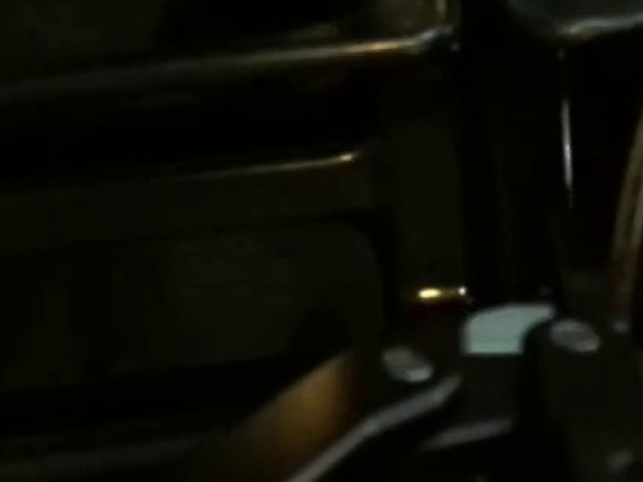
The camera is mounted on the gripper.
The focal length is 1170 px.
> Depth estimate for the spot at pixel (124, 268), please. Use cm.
Close to 23.5 centimeters.
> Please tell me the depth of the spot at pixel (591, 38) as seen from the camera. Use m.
Depth: 0.179 meters.
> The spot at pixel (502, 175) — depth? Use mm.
210 millimeters, roughly.
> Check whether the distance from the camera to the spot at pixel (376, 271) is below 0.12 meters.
Nope.
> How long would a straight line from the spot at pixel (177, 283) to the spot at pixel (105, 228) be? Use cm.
Best guess: 2.4 centimeters.
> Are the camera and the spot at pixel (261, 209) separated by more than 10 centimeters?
Yep.
